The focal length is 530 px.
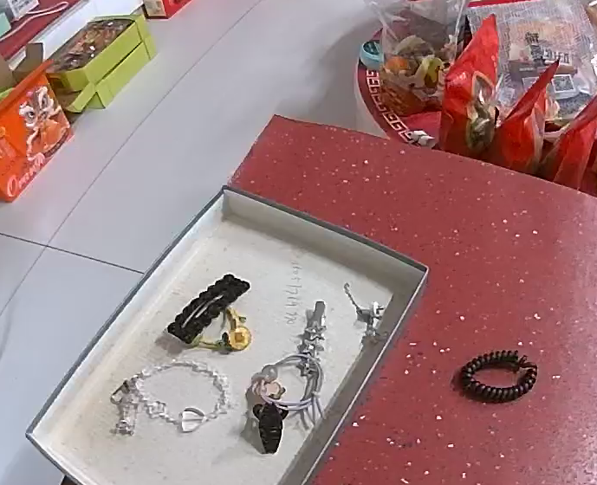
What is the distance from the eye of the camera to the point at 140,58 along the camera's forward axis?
1779 millimetres

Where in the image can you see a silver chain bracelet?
(178,395)

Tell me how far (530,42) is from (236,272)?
2.345 ft

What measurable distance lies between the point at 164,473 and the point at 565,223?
0.441 m

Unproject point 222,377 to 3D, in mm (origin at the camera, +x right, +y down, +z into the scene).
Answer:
(-61, 106, 411)

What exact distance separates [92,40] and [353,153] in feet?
4.817

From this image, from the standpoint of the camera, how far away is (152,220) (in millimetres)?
1309

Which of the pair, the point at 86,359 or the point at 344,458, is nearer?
the point at 344,458

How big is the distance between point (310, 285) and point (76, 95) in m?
1.411

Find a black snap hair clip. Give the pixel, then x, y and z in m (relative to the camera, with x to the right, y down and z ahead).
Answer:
[209, 306], at (-0.075, 0.053, 0.441)

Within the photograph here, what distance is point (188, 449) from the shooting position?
0.377 meters

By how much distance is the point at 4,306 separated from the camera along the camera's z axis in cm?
119.5

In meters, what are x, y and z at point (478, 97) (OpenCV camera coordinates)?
(0.263, -0.225, 0.743)

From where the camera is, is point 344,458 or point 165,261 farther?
point 165,261

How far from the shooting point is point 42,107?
1.443 metres

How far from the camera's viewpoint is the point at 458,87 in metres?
0.710

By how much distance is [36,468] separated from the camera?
0.917m

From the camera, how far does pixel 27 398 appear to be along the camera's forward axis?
3.355ft

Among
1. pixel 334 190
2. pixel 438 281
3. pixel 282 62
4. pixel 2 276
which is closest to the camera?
pixel 438 281
